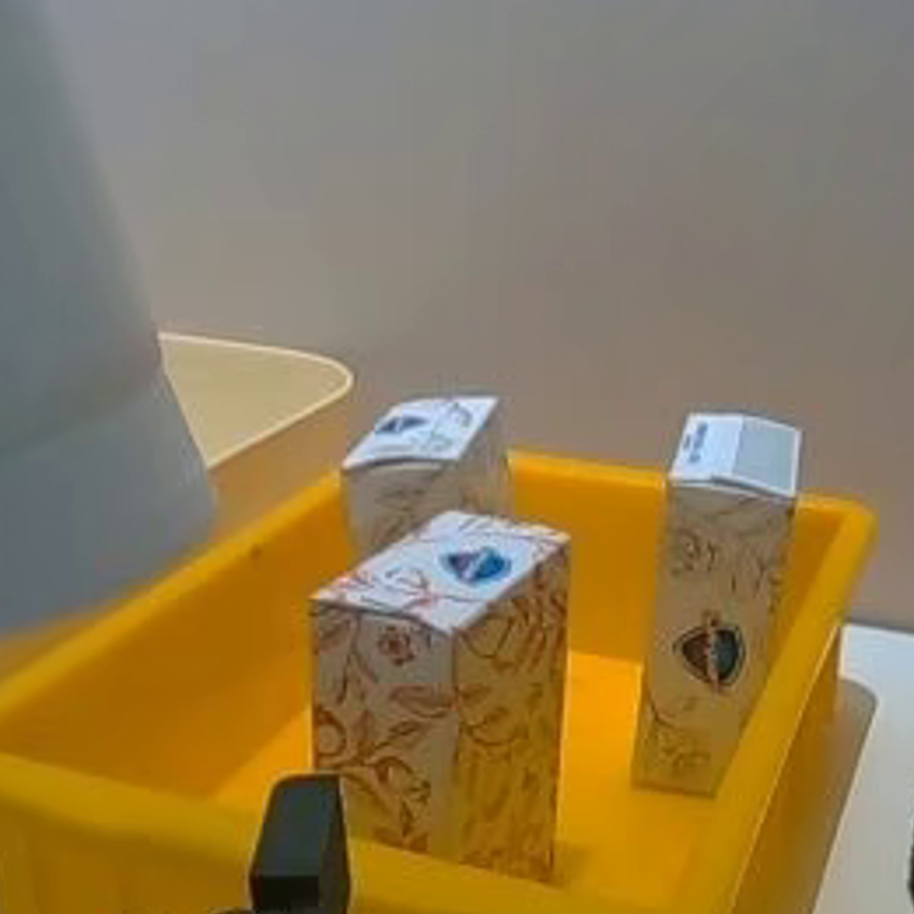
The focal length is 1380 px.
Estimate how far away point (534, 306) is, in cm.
53.8
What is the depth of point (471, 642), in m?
0.294
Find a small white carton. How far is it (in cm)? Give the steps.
Position in the image: (733, 481)
Opposite edges: (693, 793), (742, 417)
Size in pixels = √((742 − 693)² + (793 − 417)²) = 379 px
True size ≈ 11.2 cm
Depth = focal length × true size ÷ size in pixels = 1380 × 11.2 ÷ 379 = 40.8 cm
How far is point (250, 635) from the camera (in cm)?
41.1
